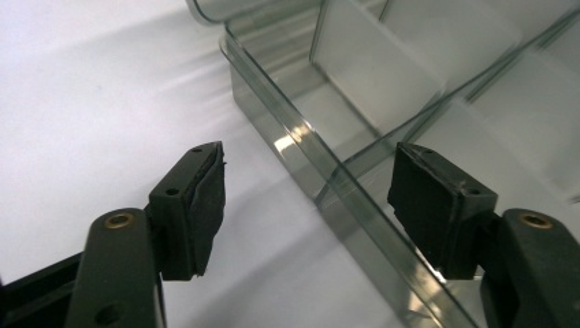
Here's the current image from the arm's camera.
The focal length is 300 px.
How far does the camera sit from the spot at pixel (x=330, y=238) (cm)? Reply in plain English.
The spot at pixel (x=330, y=238) sits 11.6 centimeters from the camera.
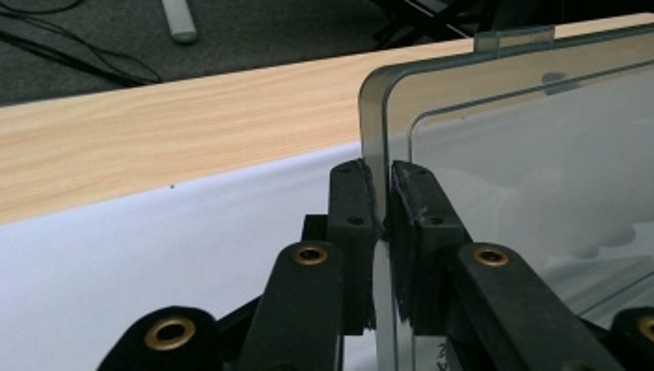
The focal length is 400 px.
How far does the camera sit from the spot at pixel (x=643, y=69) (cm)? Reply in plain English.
The spot at pixel (x=643, y=69) sits 16.1 centimeters from the camera.
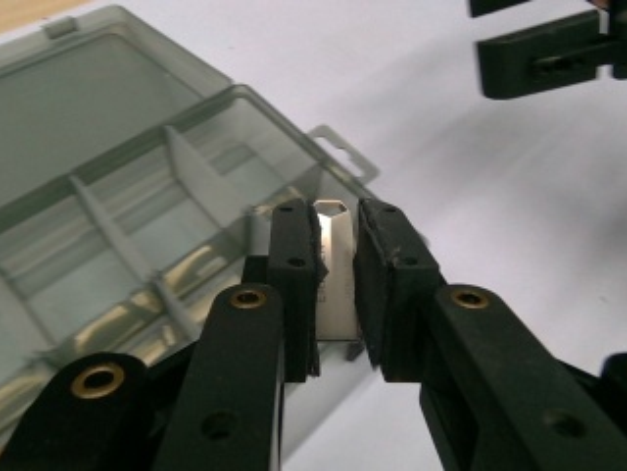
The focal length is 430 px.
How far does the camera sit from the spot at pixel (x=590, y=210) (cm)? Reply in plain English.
The spot at pixel (x=590, y=210) sits 27.0 centimeters from the camera.
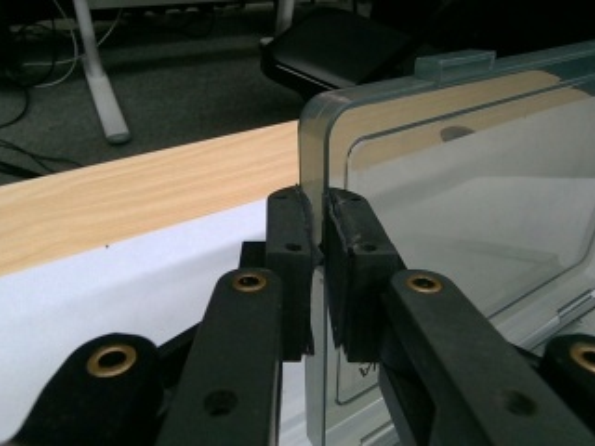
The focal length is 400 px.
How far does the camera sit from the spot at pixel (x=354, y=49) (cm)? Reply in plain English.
The spot at pixel (x=354, y=49) sits 90.7 centimeters from the camera.
